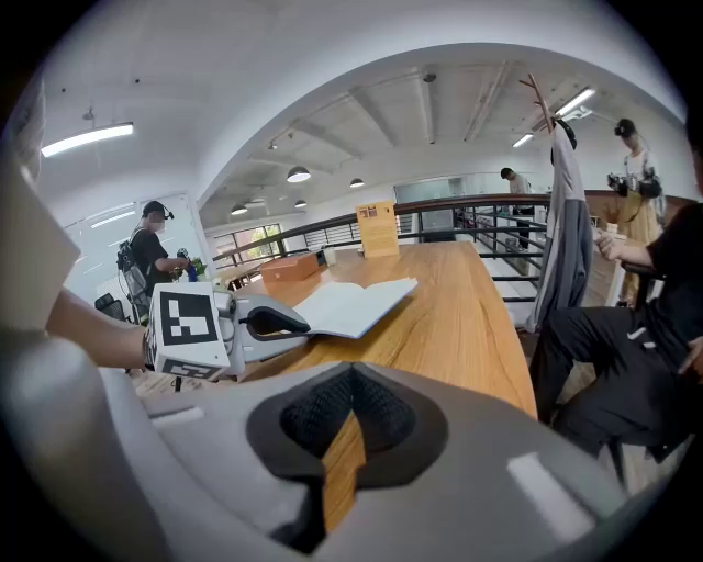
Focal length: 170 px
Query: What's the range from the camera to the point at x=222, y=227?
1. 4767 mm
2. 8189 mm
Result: 1
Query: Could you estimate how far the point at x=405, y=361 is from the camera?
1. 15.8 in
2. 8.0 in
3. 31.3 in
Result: 2
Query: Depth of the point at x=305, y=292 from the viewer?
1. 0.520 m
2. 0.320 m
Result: 1
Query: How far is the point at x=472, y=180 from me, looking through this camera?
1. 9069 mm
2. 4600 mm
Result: 2
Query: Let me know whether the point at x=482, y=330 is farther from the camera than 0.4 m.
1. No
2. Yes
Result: 1
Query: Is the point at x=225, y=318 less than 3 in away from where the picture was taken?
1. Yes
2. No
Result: 2
